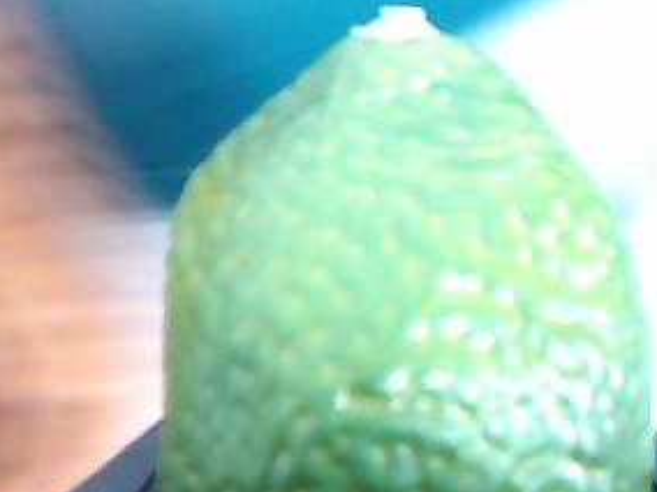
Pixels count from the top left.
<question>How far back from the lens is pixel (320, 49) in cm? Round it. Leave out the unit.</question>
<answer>30</answer>
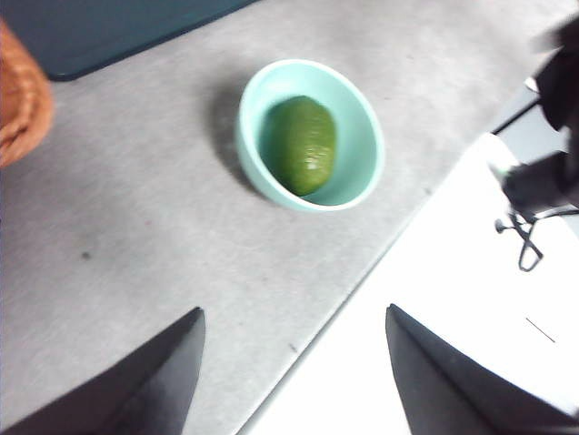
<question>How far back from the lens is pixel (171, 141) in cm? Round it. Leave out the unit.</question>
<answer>31</answer>
